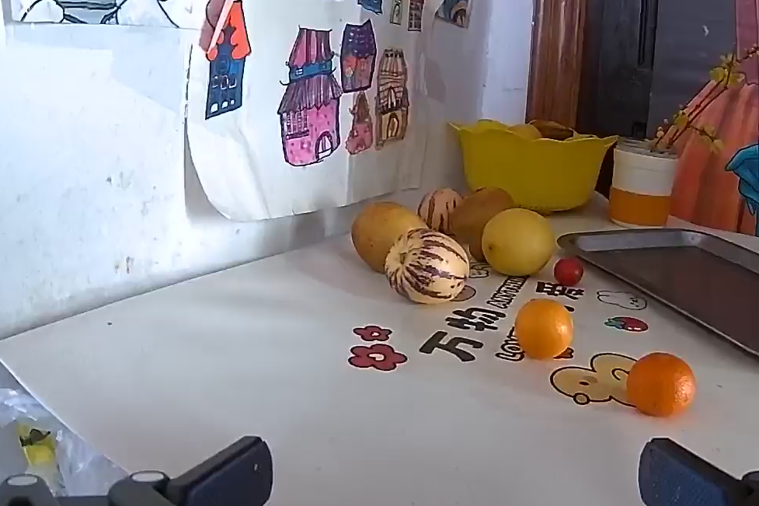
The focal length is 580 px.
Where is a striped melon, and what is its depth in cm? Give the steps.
Pixel: (426, 263)
Edges: (389, 252), (466, 282)
Apparent span = √((466 - 389)² + (282 - 252)²) = 83 px
True span ≈ 5.3 cm
Distance from the camera = focal length · true span / apparent span = 580 · 5.3 / 83 = 37.0 cm
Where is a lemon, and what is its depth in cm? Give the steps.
Pixel: (517, 242)
Edges: (482, 241), (555, 241)
Apparent span = 555 - 482 = 73 px
True span ≈ 5.7 cm
Distance from the camera = focal length · true span / apparent span = 580 · 5.7 / 73 = 45.3 cm
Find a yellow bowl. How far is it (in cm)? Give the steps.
Pixel: (548, 176)
Edges: (463, 159), (597, 176)
Apparent span = √((597 - 463)² + (176 - 159)²) = 135 px
True span ≈ 16.3 cm
Distance from the camera = focal length · true span / apparent span = 580 · 16.3 / 135 = 70.0 cm
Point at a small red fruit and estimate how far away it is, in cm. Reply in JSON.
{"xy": [569, 270], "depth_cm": 43.6}
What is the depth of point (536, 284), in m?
0.440
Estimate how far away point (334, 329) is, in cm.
31.9
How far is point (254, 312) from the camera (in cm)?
30.9
